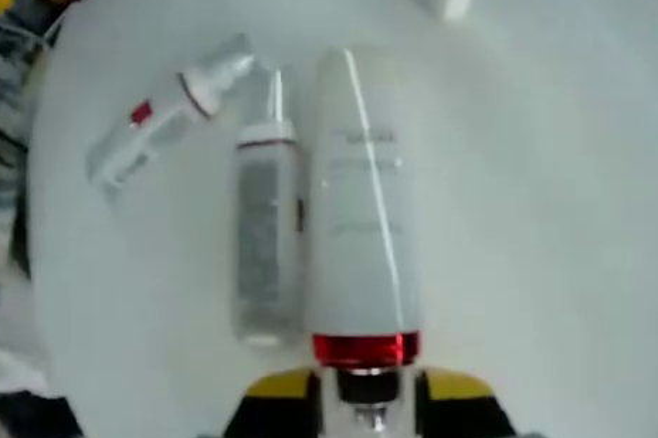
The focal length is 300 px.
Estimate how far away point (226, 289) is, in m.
0.130
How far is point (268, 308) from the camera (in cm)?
10.6
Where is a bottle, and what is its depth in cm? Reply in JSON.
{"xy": [363, 291], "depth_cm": 9.3}
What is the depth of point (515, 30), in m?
0.158
